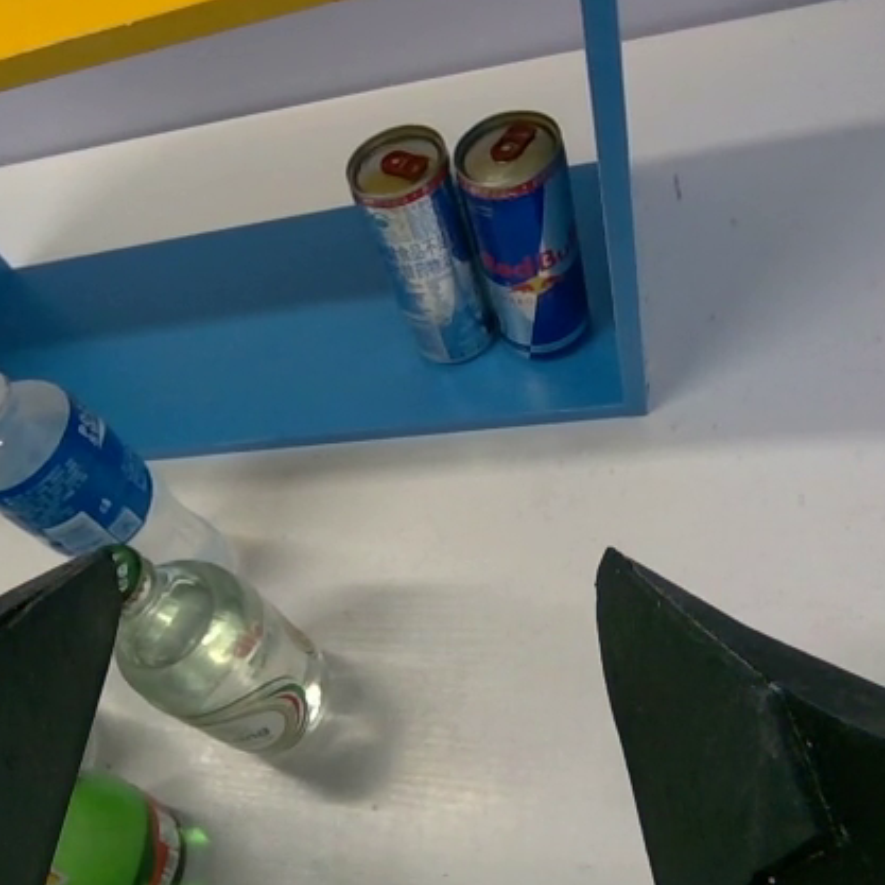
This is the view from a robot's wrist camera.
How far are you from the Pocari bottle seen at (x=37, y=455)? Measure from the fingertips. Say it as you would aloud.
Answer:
twenty-five centimetres
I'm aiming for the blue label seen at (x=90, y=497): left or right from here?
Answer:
left
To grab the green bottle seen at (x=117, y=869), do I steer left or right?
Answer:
left
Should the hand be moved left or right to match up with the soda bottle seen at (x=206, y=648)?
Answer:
left
